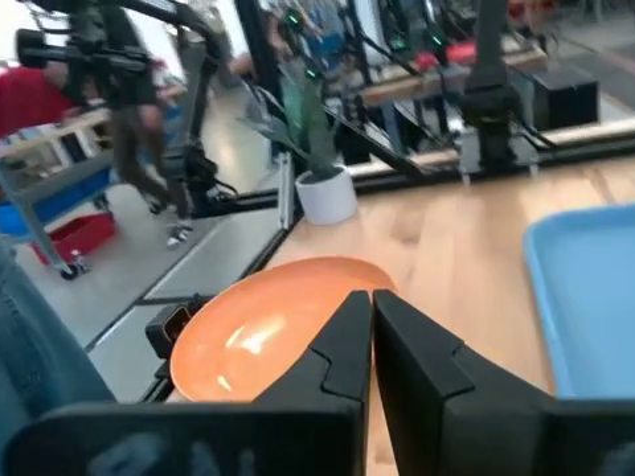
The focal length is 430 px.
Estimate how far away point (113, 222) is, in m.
4.32
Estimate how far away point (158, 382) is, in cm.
47.2
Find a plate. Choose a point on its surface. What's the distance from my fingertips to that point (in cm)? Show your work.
Where the fingertips would meet: pixel (376, 310), depth ≈ 10.9 cm
Plate: pixel (249, 332), depth ≈ 50.0 cm
Forward = object depth − fingertip depth = 50.0 − 10.9 = 39.1 cm
Right of the fingertips ≈ -11.1 cm
Down from the fingertips ≈ 9.3 cm
Total distance = √(forward² + right² + down²) = √(39.1² + (-11.1)² + 9.3²) = 41.7 cm
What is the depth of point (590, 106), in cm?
211.4
